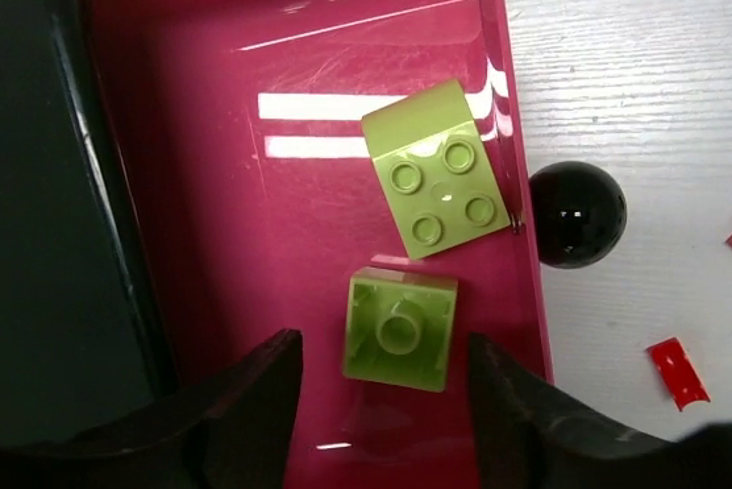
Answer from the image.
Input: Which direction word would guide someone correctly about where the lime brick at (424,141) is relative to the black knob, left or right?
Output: Left
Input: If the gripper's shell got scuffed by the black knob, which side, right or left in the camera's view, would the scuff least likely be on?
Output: Left
